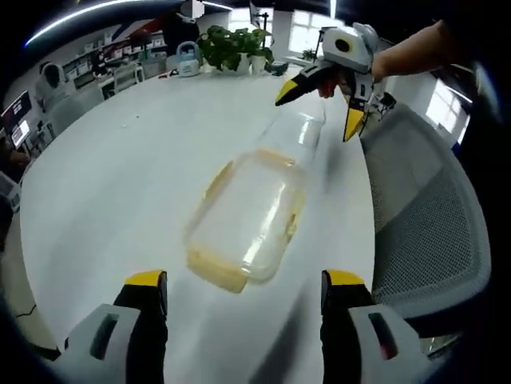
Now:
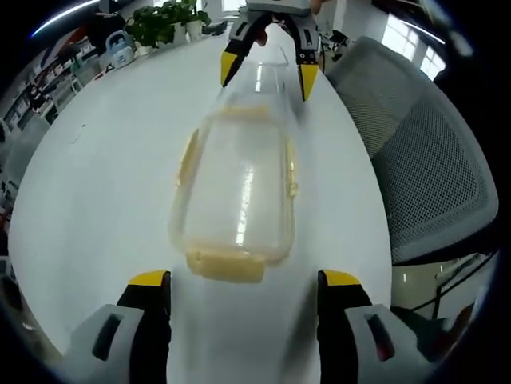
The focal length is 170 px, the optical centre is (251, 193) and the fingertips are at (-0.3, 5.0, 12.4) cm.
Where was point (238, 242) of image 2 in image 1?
[232, 255]
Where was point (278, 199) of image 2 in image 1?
[277, 234]
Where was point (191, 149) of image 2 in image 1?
[223, 173]
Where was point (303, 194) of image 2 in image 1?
[299, 236]
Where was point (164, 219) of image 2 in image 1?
[183, 219]
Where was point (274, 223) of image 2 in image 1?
[266, 250]
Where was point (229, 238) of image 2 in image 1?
[227, 250]
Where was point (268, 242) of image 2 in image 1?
[256, 263]
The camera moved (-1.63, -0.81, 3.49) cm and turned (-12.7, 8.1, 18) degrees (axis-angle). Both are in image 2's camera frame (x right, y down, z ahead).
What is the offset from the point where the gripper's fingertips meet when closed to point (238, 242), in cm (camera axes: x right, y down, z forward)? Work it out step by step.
Same point in image 1: (232, 255)
Lens distortion: too large to triangulate
Depth by eye ≈ 14.0 cm
Right of the camera ≈ -1.1 cm
Down from the camera ≈ 4.2 cm
From the fingertips = (right, down, depth) − fingertips = (-1.1, 4.2, 14.0) − (-0.3, 5.0, 12.4) = (-0.8, -0.8, 1.6) cm
Would closing now pinch that exact spot? no
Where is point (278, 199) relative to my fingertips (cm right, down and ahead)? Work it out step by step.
Same point in image 1: (277, 234)
Lens distortion: small
Without the rotation = (277, 234) rotated by (12.7, -8.1, -18) degrees = (258, 190)
Parallax in x = 258 − 278 = -20 px
Pixels from centre = 258 − 251 = 7 px
Depth = (focal length × move right − pixels from centre × move ahead) ÷ parallax = (170 × (-1.63) − 7 × 3.49) ÷ (-20) = (-277.1 − 24.43) ÷ (-20) = -301.53 ÷ (-20) = 15.1 cm
Right of the camera = (x − centre x) × depth ÷ focal length = (278 − 251) × 15.1 ÷ 170 = 2.4 cm
Down from the camera = (y − centre y) × depth ÷ focal length = (199 − 193) × 15.1 ÷ 170 = 0.5 cm
From the fingertips = (right, down, depth) − fingertips = (2.4, 0.5, 15.1) − (-0.3, 5.0, 12.4) = (2.7, -4.5, 2.7) cm
Would closing now pinch that exact spot? no
